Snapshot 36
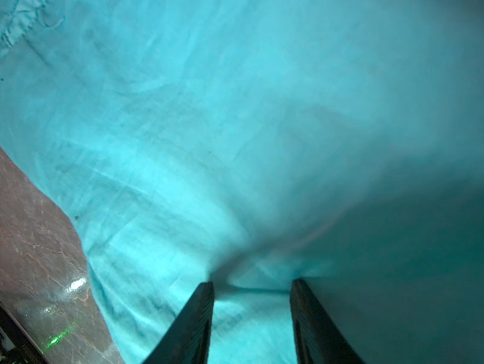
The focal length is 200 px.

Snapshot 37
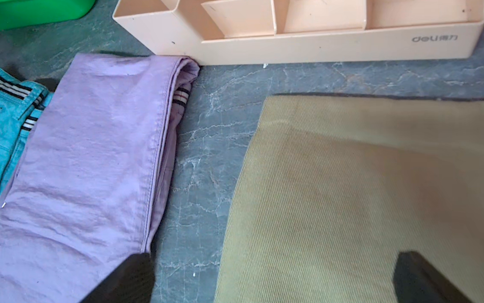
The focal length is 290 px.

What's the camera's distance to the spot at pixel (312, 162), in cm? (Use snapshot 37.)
23.9
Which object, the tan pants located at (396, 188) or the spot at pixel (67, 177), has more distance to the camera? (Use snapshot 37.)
spot at pixel (67, 177)
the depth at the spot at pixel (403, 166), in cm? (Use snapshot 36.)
7.1
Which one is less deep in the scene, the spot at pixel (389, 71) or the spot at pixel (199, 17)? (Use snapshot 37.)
spot at pixel (389, 71)
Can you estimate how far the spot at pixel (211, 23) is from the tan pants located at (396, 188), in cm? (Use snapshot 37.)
23.5
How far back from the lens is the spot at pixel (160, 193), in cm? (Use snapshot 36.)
10.3
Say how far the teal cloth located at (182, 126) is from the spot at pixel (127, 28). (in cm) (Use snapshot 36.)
5.6
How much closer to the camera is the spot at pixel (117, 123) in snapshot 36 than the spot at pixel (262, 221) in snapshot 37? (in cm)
12.7
